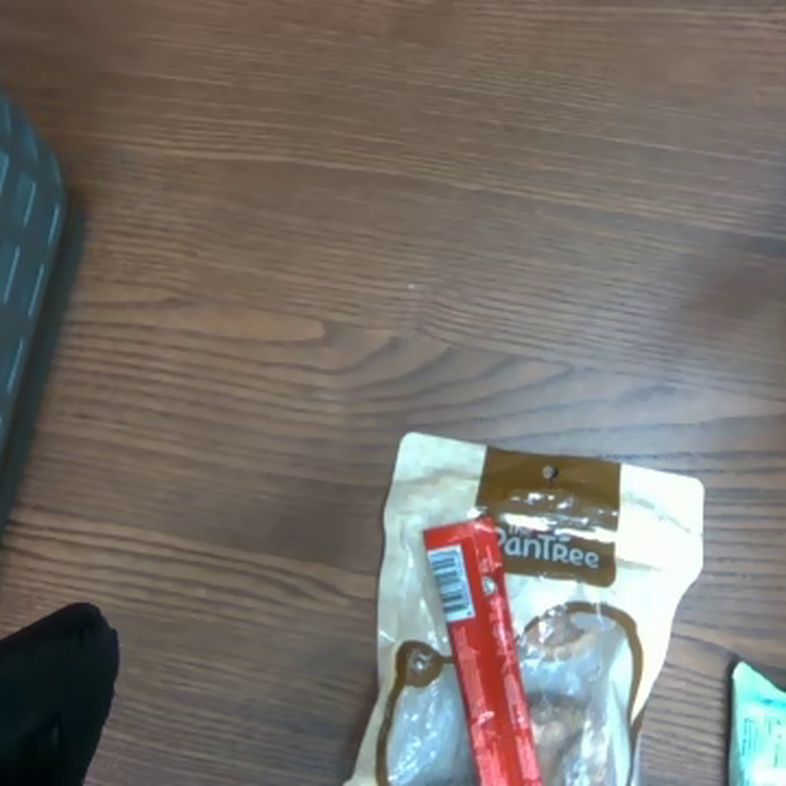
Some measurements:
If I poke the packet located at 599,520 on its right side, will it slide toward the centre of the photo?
Yes
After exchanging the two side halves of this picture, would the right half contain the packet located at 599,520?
No
